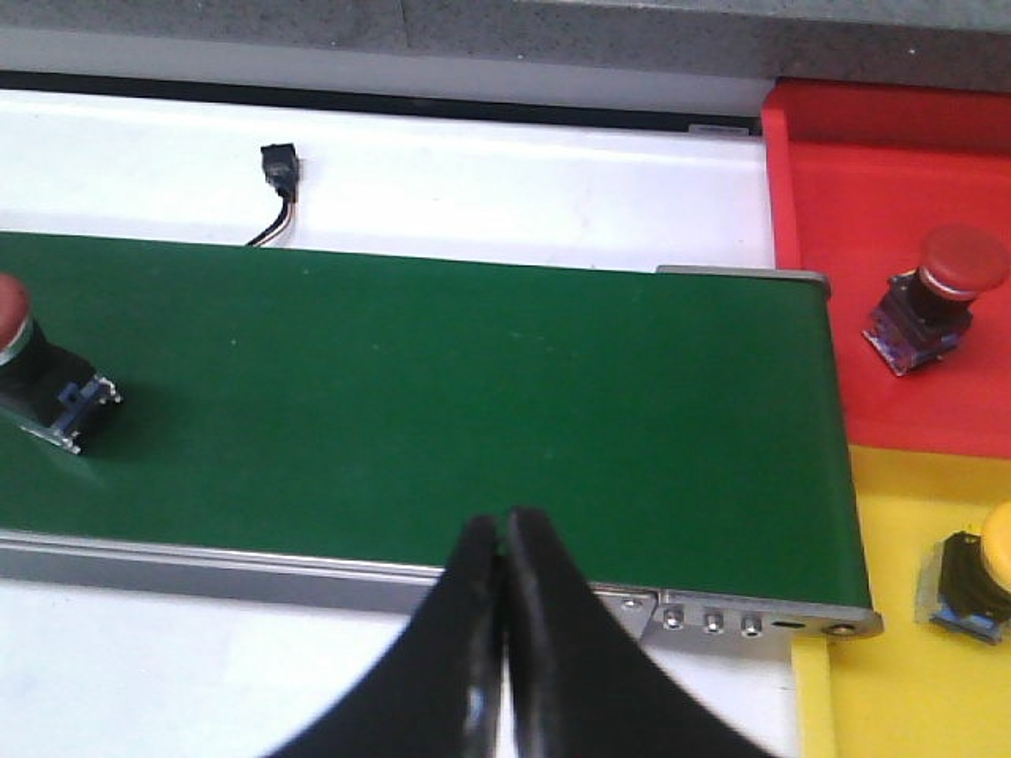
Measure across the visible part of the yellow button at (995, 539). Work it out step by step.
Real size ~ 2.6 cm
Opposite edges: (995, 509), (995, 581)
Size in pixels = 581 - 509 = 72 px
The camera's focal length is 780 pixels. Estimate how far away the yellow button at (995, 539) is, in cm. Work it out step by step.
Depth = focal length * real size / size in pixels = 780 * 2.6 / 72 = 28.2 cm
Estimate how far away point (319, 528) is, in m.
0.300
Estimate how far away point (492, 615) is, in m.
0.086
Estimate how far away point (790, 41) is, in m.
0.433
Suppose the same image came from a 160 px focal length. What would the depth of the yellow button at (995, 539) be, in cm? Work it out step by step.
Depth = focal length * real size / size in pixels = 160 * 2.6 / 72 = 5.8 cm
